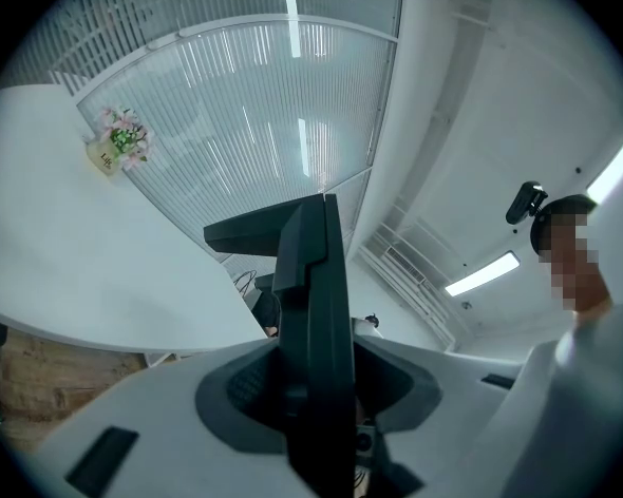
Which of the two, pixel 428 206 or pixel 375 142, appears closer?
pixel 375 142

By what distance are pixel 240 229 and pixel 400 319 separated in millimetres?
3253

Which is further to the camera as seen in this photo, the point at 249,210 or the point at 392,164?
the point at 392,164

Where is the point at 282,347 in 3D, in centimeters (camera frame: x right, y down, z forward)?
(-1.9, 6.2, 8.9)

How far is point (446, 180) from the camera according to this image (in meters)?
1.581

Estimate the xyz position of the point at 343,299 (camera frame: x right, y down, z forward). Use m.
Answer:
(0.019, 0.029, 0.089)

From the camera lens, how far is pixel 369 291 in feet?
9.198

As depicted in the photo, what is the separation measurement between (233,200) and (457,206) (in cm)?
251.5

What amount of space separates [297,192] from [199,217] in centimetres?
62.7

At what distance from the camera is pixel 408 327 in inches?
97.66

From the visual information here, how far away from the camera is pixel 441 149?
1.376m

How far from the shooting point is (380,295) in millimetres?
2773

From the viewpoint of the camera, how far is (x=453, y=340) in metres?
1.993

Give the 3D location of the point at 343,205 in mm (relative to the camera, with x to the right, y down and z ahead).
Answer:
(325, -448, 1574)

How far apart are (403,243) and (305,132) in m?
2.697

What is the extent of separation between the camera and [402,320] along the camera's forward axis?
8.370ft

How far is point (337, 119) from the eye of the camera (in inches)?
31.82

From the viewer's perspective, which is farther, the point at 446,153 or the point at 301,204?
the point at 446,153

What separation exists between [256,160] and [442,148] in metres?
2.039

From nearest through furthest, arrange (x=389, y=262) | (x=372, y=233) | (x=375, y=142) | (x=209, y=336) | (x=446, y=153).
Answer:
1. (x=209, y=336)
2. (x=375, y=142)
3. (x=446, y=153)
4. (x=389, y=262)
5. (x=372, y=233)

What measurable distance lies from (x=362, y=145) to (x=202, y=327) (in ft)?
4.799

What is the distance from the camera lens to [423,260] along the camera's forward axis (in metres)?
2.530

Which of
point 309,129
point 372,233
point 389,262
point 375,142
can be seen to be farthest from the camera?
point 372,233
